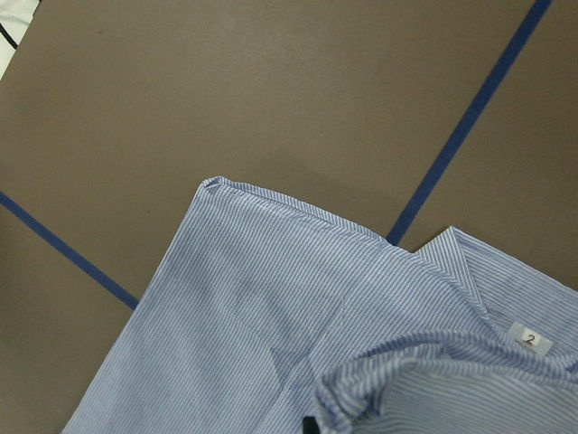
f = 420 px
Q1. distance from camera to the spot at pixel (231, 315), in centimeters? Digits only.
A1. 33.2

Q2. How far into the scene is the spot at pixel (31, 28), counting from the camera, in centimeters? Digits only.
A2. 40.7

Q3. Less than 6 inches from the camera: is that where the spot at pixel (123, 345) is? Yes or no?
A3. No.

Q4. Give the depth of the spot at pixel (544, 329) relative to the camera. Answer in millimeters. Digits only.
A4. 273

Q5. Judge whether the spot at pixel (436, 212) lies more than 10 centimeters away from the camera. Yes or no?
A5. Yes.

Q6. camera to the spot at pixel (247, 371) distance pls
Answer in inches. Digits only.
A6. 12.8

